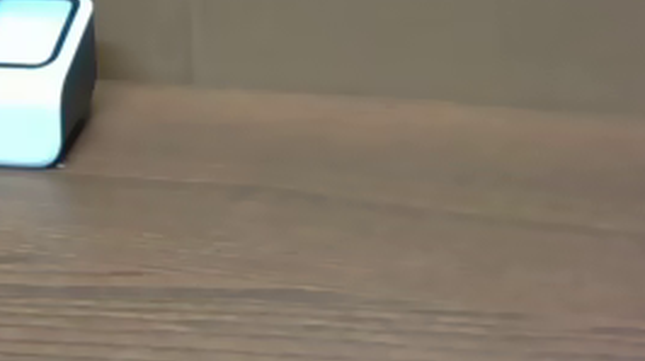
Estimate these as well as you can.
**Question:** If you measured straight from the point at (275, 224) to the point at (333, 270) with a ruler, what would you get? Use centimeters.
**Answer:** My estimate is 5.5 centimeters.

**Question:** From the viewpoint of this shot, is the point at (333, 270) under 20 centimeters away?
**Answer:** nope

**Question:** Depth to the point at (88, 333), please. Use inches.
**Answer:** Somewhere near 14.7 inches.

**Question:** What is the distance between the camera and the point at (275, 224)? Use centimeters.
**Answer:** It's about 46.6 centimeters away.

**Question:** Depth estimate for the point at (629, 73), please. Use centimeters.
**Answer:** Roughly 60.6 centimeters from the viewpoint.

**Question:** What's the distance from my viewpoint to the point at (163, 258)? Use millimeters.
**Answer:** I'd estimate 430 millimeters.

